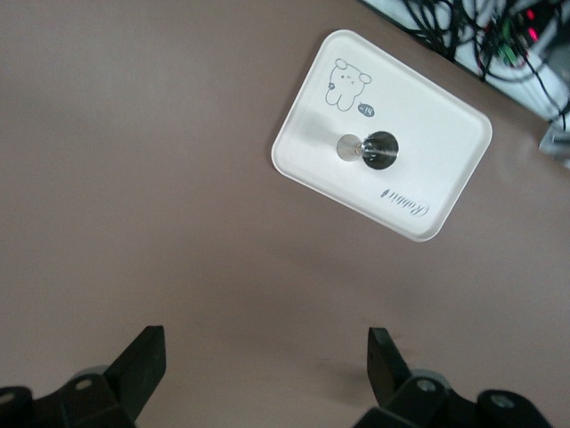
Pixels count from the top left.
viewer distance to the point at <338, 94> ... 50.6cm
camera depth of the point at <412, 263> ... 59.0cm
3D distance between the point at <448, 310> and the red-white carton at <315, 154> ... red-white carton not found
